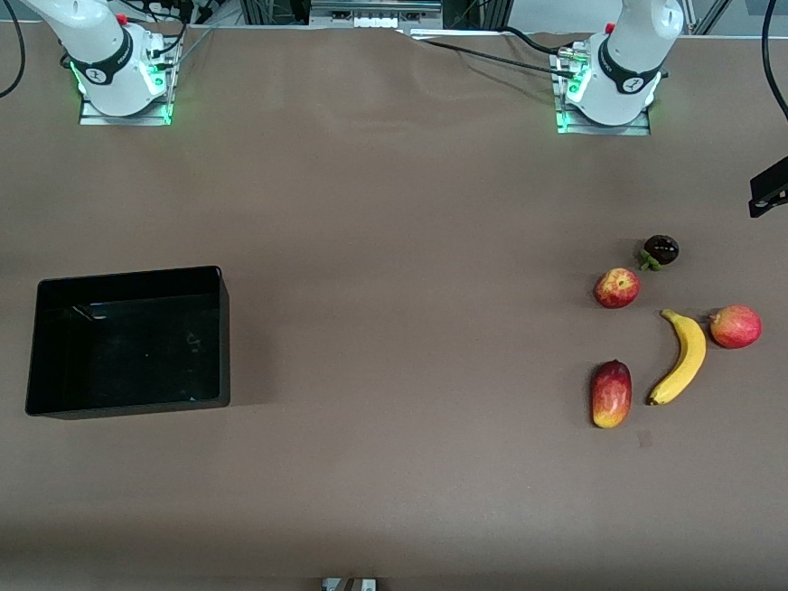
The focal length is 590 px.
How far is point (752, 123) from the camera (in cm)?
125.8
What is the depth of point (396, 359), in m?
1.09
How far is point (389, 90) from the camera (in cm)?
127.1
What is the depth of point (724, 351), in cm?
109.8
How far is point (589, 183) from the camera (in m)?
1.21
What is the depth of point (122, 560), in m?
0.98
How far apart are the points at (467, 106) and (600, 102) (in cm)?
27.2
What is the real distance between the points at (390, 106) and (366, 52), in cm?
15.2
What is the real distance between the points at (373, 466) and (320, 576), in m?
0.20
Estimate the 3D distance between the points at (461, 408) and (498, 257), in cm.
31.3
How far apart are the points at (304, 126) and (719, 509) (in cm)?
106.4
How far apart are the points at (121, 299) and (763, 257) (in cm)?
125.2
